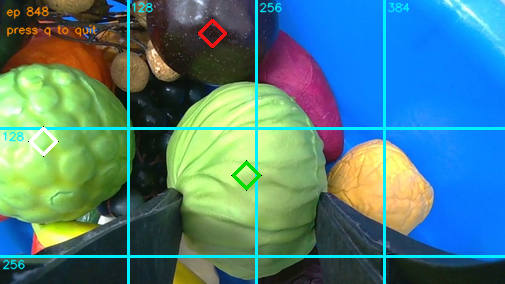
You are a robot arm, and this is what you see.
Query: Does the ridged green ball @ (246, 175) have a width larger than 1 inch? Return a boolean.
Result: true
